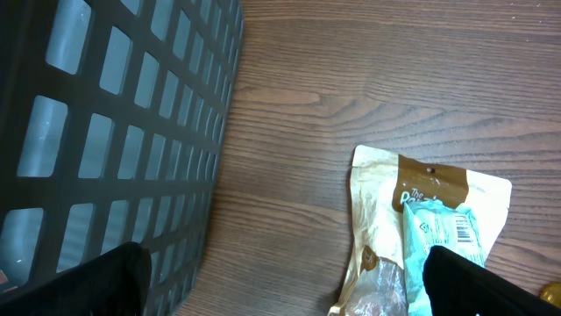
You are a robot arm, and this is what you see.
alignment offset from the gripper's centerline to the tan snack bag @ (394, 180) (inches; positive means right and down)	[4.3, 2.6]
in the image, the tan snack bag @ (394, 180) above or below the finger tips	above
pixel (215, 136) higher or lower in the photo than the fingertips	higher
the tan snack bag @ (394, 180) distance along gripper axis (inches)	6.5
